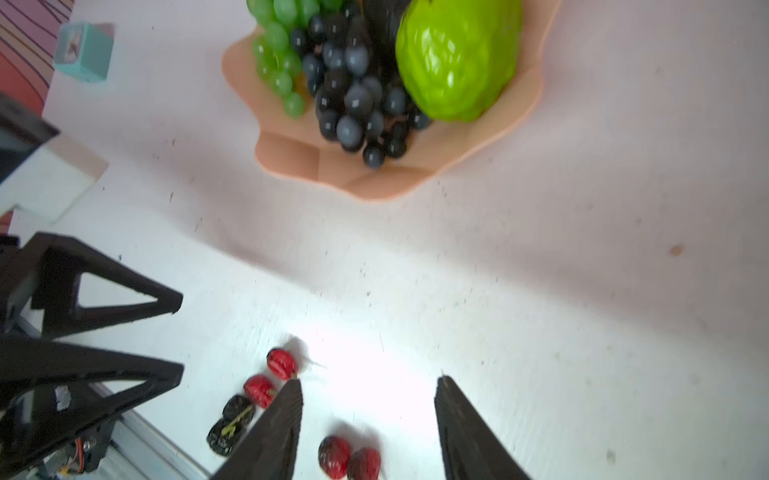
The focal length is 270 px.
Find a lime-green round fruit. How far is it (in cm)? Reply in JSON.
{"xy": [457, 41], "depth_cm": 14.2}
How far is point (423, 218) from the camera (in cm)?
23.2
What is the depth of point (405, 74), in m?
0.169
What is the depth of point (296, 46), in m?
0.211
